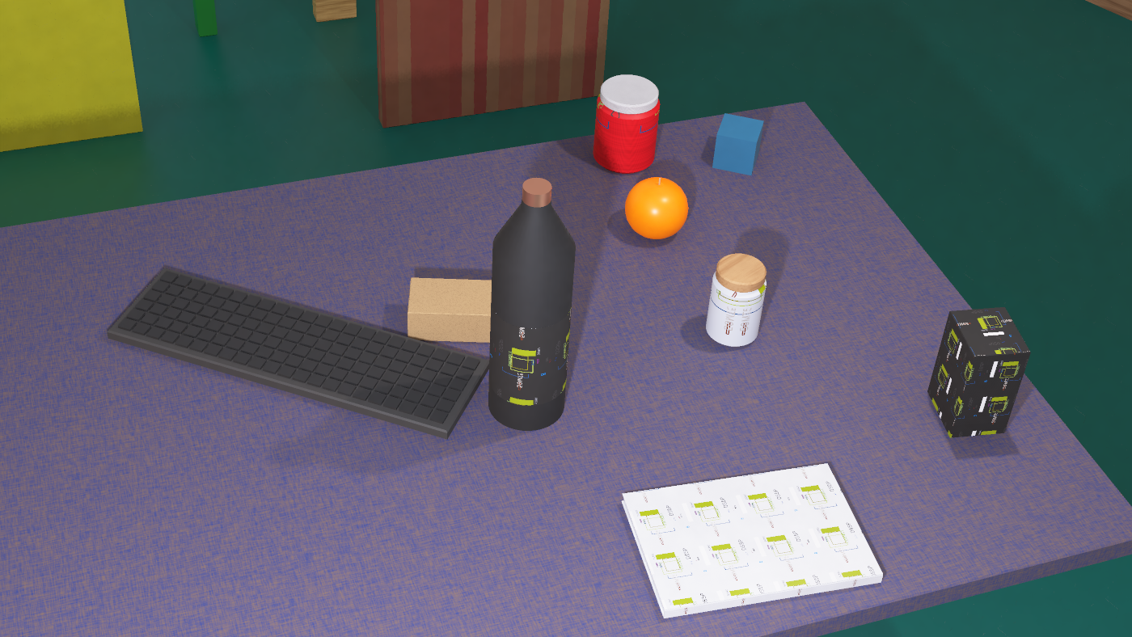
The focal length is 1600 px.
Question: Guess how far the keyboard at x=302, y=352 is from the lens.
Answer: 1.87 meters from the camera.

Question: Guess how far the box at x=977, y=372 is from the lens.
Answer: 1.77 meters from the camera.

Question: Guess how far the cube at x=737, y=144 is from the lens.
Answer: 2.19 meters from the camera.

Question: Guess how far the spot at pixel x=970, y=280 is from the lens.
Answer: 3.23 meters from the camera.

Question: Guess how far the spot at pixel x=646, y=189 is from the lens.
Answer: 2.05 meters from the camera.

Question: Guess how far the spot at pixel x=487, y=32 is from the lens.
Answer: 3.46 meters from the camera.

